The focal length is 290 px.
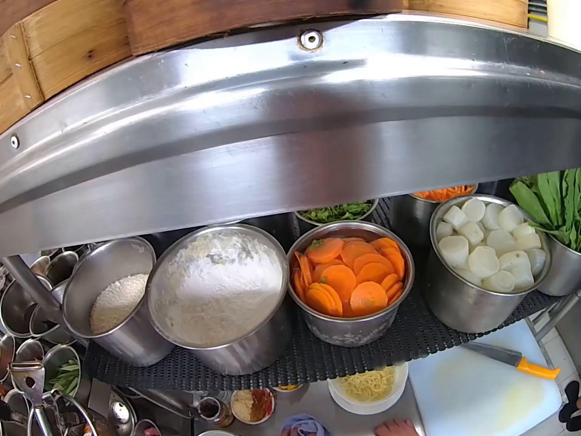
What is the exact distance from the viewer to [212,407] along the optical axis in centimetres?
56.1

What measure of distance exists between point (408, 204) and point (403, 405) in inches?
20.27

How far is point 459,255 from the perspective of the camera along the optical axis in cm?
25.9

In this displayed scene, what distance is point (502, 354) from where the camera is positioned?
550 millimetres

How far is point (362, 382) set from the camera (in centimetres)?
59.0

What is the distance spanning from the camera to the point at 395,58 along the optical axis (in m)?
0.097

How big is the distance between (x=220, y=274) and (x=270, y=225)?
9.4 centimetres

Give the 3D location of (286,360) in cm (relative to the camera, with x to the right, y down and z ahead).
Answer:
(-0.7, 16.9, 31.5)

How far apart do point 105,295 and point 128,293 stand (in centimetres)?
4.3

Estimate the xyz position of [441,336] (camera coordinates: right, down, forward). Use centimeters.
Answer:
(18.1, 14.6, 29.9)

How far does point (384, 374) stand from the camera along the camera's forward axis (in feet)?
1.927

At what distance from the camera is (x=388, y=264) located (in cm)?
29.6

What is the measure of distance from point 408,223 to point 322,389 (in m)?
0.485

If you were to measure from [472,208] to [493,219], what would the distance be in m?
0.032

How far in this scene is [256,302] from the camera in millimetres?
349

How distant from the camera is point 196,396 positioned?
25.27 inches

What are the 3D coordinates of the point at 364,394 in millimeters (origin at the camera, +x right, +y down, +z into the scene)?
(167, 422, 583)
